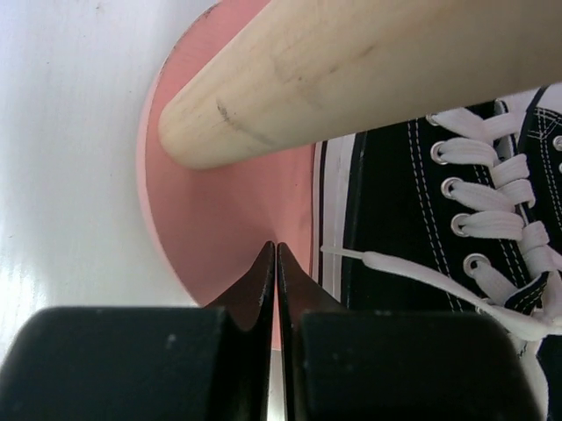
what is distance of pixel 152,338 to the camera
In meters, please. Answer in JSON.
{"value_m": 0.033}
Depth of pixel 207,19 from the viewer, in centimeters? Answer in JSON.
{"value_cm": 13.5}
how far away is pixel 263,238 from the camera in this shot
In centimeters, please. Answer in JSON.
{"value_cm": 15.0}
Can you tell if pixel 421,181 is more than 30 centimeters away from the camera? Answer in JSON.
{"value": false}
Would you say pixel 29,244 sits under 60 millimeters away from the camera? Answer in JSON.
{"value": false}
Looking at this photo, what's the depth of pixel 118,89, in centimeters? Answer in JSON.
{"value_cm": 14.3}
